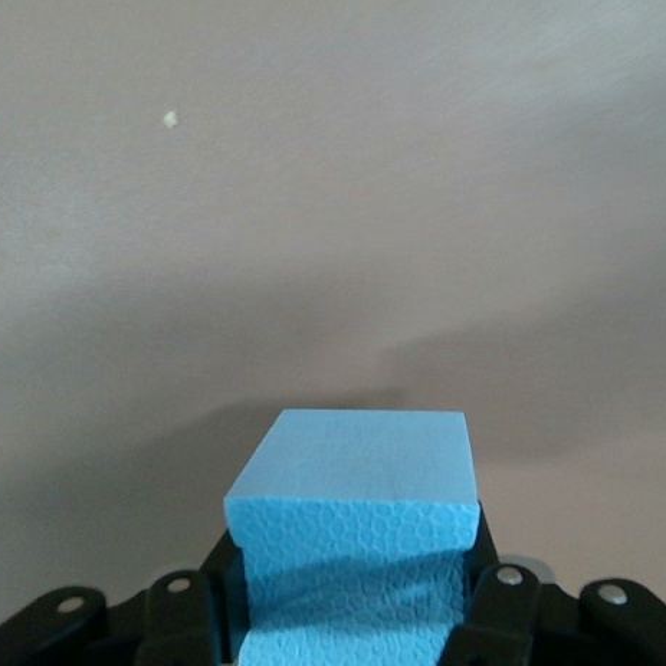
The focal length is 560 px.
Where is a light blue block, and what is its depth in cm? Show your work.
Pixel: (354, 514)
Edges: (232, 537), (475, 537)
Span in pixels = 475 - 232 = 243 px
Real span ≈ 5.7 cm
Depth = focal length · real span / span in pixels = 560 · 5.7 / 243 = 13.1 cm
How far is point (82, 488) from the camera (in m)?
0.251
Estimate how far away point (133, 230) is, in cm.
22.5
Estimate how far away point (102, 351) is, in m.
0.237
